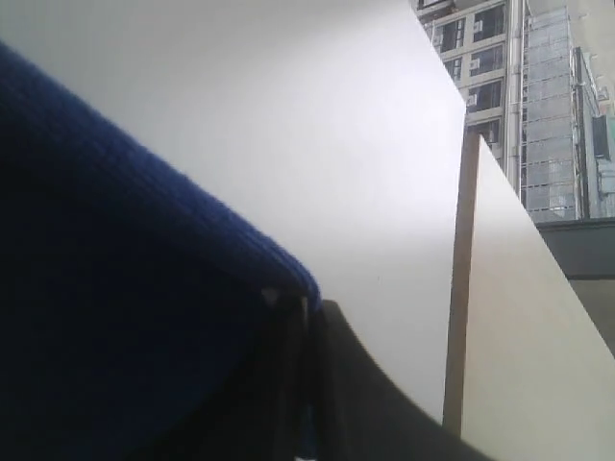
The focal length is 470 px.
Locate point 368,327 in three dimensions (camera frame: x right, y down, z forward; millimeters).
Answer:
(36, 67, 273)

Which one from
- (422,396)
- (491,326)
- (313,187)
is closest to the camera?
(313,187)

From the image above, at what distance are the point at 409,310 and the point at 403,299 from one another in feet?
0.037

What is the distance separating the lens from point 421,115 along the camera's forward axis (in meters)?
0.370

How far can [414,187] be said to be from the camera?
345 mm

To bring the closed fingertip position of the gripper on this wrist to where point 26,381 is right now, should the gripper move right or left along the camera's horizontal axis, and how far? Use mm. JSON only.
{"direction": "left", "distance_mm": 75}

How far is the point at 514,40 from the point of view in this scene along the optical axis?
239.3cm

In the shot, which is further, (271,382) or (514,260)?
(514,260)

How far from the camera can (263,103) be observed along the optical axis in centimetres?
22.5

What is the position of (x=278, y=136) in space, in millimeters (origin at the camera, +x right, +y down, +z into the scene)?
(-14, -36, 231)

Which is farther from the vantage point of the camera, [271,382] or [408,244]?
[408,244]

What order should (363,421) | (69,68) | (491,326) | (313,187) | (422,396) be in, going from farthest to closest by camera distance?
(491,326), (422,396), (313,187), (69,68), (363,421)

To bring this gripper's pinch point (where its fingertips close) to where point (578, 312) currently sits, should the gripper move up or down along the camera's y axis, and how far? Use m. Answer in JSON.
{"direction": "down", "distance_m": 0.128}

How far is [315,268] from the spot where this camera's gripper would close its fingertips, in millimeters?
122

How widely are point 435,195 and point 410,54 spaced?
0.111m

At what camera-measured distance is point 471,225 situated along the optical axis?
0.426 metres

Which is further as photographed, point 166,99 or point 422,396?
point 422,396

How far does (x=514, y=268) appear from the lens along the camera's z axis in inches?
20.19

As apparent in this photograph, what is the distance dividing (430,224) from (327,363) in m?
0.287

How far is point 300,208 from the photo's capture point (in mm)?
238

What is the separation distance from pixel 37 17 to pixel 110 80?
27mm

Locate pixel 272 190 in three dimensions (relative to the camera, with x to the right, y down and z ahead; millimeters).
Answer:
(-16, -9, 223)

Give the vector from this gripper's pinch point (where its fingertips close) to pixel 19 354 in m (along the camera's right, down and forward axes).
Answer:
(-0.076, 0.007, 0.008)

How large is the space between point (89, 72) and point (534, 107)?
2.595 meters

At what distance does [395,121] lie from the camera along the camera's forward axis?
0.333 metres

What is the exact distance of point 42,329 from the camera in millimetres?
132

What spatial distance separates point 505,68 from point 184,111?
2567 mm
